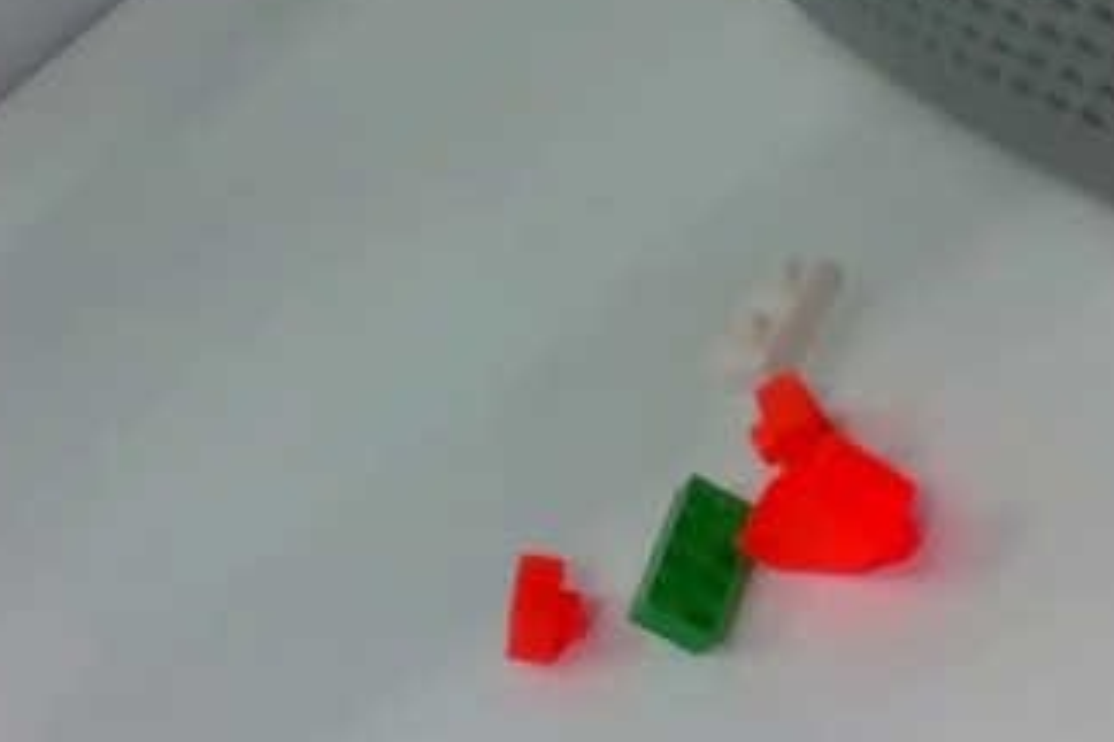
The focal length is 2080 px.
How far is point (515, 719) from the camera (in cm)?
41.7
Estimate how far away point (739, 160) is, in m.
0.505
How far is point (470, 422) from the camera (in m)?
0.494
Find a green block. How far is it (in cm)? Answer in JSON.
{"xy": [698, 574], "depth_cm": 40.1}
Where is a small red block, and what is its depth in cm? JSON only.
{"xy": [788, 429], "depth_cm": 41.0}
